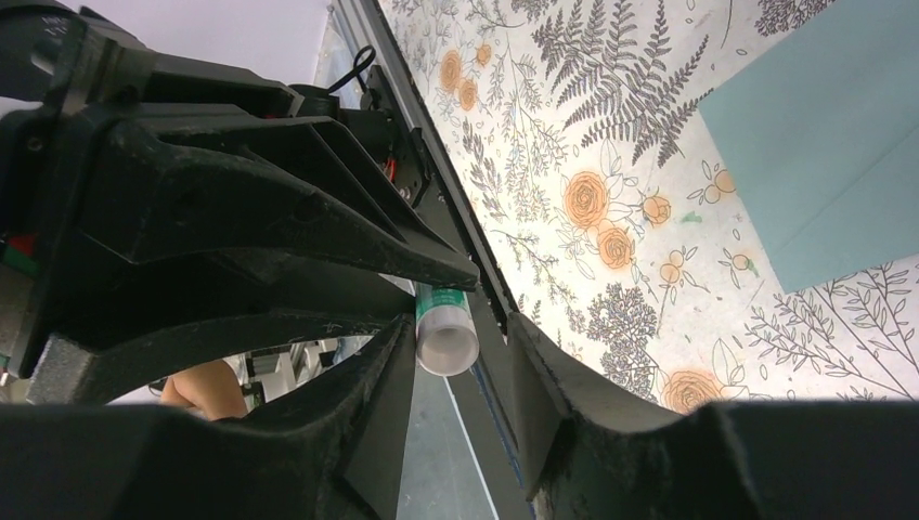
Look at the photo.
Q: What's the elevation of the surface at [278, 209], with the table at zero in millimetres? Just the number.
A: 228
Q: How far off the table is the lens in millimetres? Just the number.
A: 253
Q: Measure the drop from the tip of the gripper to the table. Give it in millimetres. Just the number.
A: 174
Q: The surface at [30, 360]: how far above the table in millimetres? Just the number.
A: 276
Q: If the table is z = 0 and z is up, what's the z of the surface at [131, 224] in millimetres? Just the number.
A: 257
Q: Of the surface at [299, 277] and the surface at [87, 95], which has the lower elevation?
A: surface at [299, 277]
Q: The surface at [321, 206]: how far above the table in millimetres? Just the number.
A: 217
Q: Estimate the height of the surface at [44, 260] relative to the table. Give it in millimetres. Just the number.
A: 270
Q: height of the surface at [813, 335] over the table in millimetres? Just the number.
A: 0
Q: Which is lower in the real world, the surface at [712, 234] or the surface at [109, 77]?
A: surface at [712, 234]
